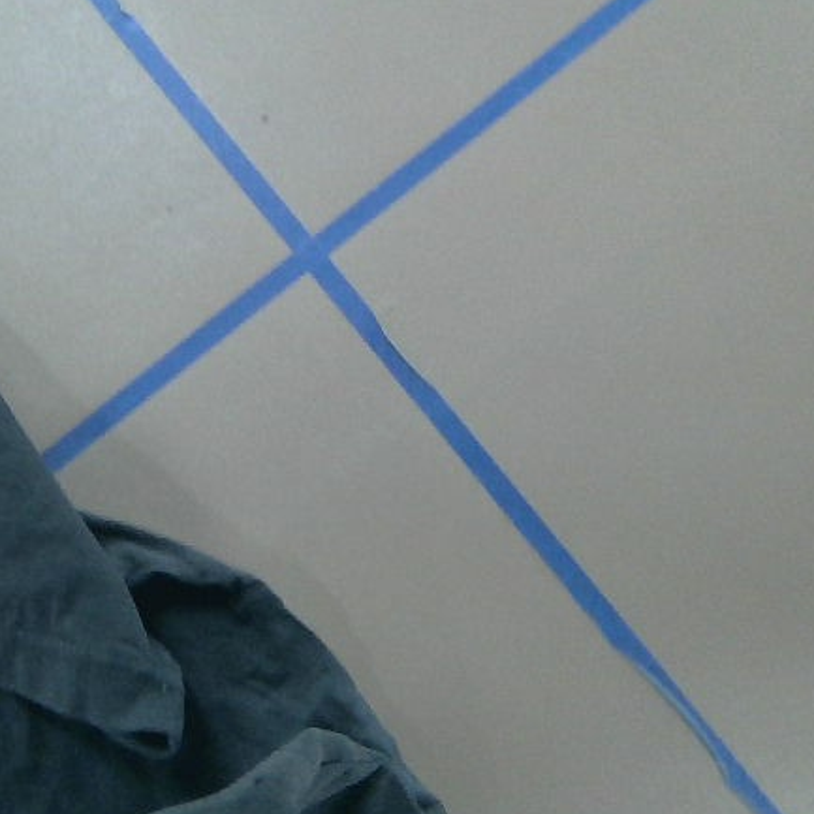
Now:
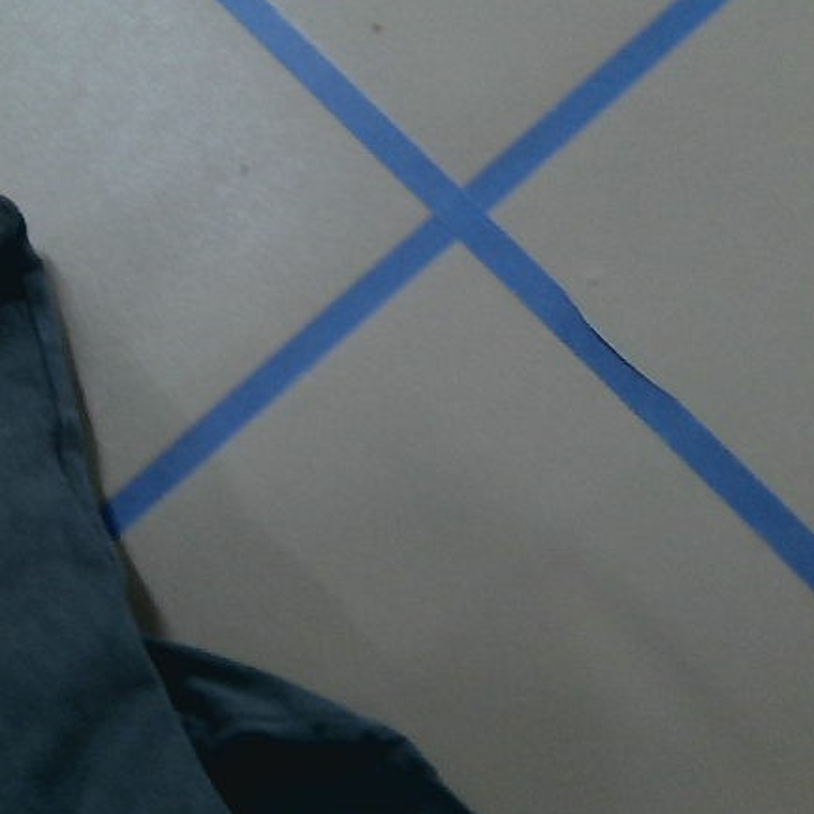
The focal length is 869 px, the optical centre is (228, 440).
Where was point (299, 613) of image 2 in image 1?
[187, 511]
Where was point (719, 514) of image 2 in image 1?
[451, 461]
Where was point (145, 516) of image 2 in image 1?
[89, 442]
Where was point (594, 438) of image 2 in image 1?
[381, 409]
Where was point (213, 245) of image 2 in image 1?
[145, 260]
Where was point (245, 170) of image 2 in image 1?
[170, 209]
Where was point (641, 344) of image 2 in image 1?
[416, 351]
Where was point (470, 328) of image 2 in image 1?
[311, 331]
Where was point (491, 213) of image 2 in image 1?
[331, 256]
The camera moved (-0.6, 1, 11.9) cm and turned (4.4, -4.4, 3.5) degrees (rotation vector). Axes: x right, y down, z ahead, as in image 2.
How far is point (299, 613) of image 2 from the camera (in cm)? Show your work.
Same point in image 1: (187, 511)
Lens distortion: small
With the camera's turn undone = (187, 511) rotated by (-4.4, 4.4, -3.5) degrees = (260, 579)
Shift in x = 260 - 299 = -39 px
Pixels from centre = 260 - 228 = 32 px
Depth = (focal length · move right - pixels from centre · move ahead) / shift = (869 · (-0.6) - 32 · 11.9) / (-39) = (-521.4 - 380.8) / (-39) = -902.2 / (-39) = 23.1 cm
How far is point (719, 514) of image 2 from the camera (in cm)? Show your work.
Same point in image 1: (451, 461)
Lens distortion: small
With the camera's turn undone = (451, 461) rotated by (-4.4, 4.4, -3.5) degrees = (528, 513)
Shift in x = 528 - 719 = -191 px
Pixels from centre = 528 - 228 = 300 px
Depth = (focal length · move right - pixels from centre · move ahead) / shift = (869 · (-0.6) - 300 · 11.9) / (-191) = (-521.4 - 3570) / (-191) = -4091.4 / (-191) = 21.4 cm
